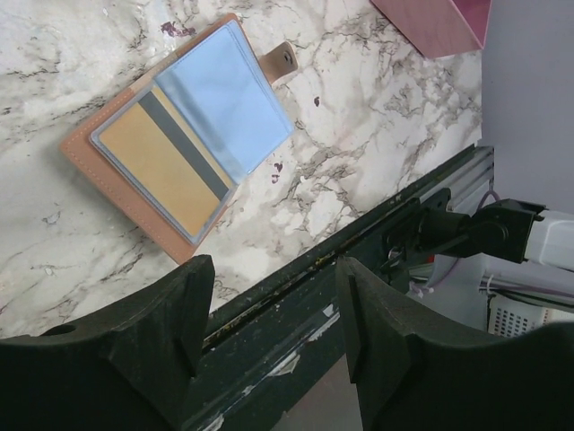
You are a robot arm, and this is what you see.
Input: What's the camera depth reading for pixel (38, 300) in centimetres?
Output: 20.1
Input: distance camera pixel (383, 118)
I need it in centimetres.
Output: 42.4
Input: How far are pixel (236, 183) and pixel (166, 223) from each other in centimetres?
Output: 6.7
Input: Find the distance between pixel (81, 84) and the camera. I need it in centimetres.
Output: 20.1
